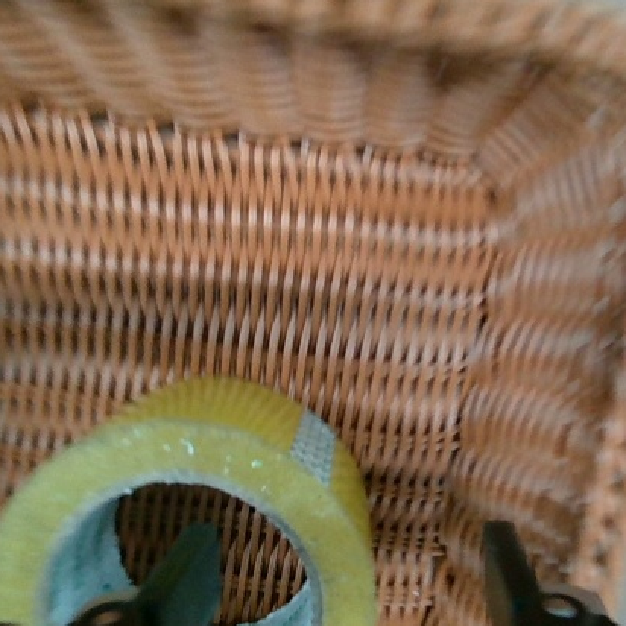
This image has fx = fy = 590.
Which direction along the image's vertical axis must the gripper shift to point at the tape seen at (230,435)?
up
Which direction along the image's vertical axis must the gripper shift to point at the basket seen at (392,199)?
up
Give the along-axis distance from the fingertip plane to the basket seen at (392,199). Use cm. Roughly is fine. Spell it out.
four centimetres
